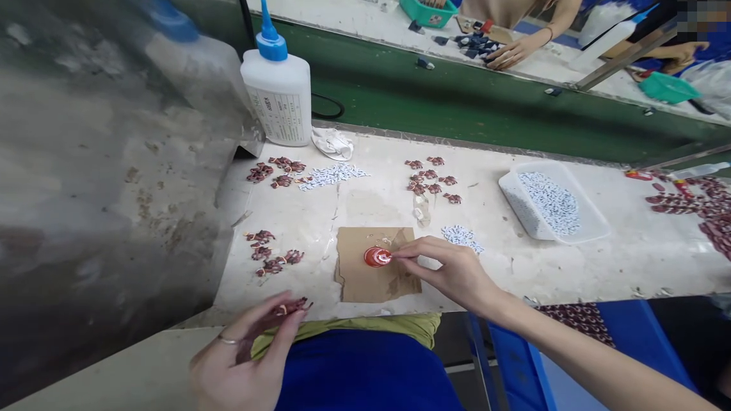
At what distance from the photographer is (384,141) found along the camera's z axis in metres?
0.40

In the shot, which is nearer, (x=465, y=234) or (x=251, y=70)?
(x=251, y=70)

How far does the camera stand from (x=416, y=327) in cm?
41.9

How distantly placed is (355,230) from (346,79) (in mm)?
464

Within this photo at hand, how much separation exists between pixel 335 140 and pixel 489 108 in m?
0.50

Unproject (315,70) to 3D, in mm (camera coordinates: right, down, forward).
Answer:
(-113, -396, 449)

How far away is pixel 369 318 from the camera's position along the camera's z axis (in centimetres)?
39.7

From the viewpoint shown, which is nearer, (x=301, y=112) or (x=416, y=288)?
(x=301, y=112)

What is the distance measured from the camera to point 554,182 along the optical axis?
0.44 meters

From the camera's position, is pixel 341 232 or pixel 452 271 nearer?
pixel 452 271

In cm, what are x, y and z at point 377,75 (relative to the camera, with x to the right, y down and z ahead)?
(3.0, -42.1, 49.8)

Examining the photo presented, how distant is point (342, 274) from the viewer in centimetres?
28.2

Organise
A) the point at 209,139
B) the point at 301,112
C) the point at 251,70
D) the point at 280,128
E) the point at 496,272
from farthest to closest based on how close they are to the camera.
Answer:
1. the point at 496,272
2. the point at 280,128
3. the point at 301,112
4. the point at 251,70
5. the point at 209,139

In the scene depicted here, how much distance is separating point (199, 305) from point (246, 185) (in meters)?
0.21

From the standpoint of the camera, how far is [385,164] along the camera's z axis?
38.3 cm

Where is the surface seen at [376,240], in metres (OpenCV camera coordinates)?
(0.018, 0.074, 0.315)

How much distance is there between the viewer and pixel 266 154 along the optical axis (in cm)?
33.1

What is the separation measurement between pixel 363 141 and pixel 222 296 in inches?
15.34

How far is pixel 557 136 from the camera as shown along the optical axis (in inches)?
22.65

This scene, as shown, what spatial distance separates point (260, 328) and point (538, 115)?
0.91 m

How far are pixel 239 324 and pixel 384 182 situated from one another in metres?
0.31

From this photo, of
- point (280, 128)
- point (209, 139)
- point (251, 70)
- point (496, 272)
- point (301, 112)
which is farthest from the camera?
point (496, 272)

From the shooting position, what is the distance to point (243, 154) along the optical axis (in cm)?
32.0
